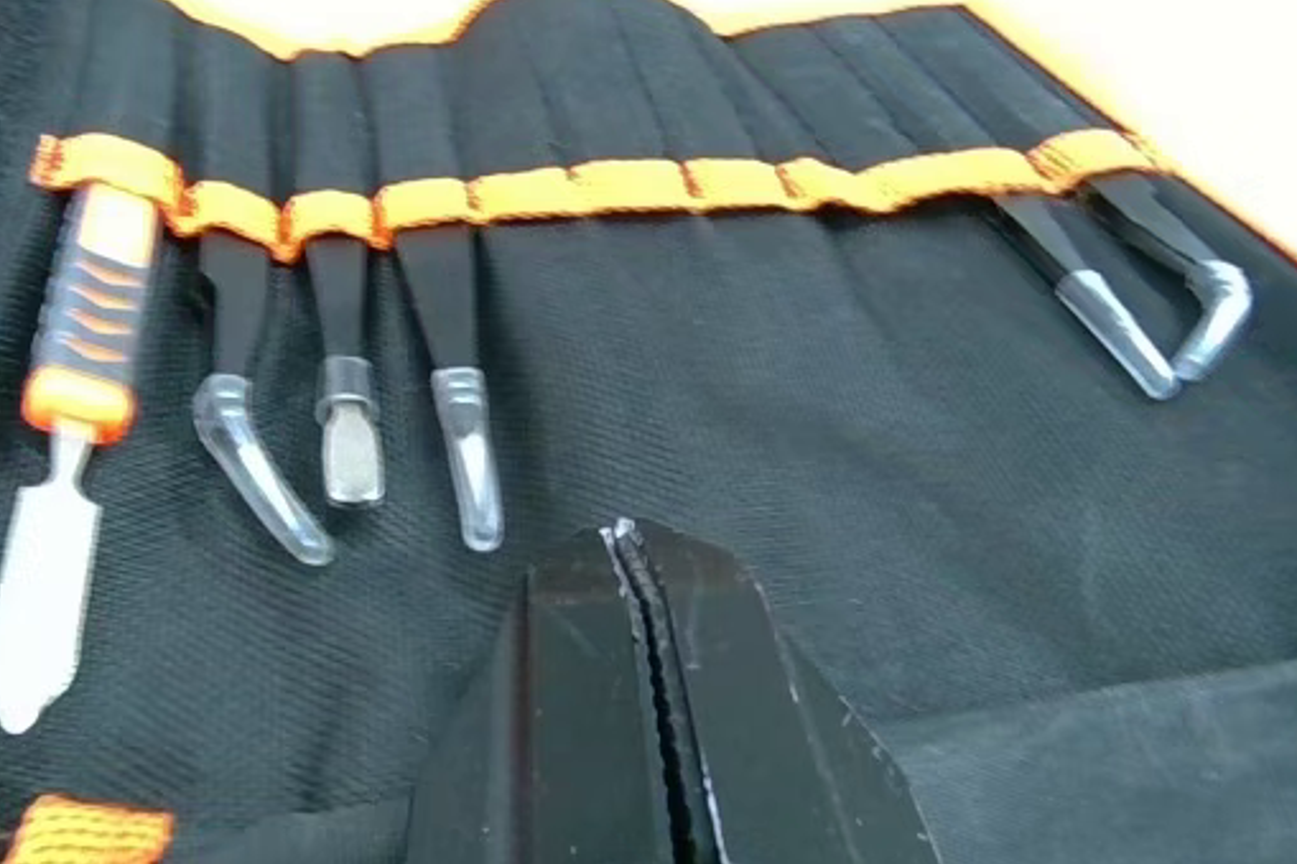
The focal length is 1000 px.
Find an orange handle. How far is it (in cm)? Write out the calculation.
Location: (85, 347)
Edge pixels: (46, 301), (140, 321)
Size in pixels = √((140 − 46)² + (321 − 301)²) = 96 px
Actual size ≈ 1.0 cm
Distance = focal length × actual size ÷ size in pixels = 1000 × 1.0 ÷ 96 = 10.4 cm
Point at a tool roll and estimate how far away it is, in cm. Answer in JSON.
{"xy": [770, 335], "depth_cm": 12.7}
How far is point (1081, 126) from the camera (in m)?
0.161
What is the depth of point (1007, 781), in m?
0.093
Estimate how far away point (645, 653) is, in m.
0.071
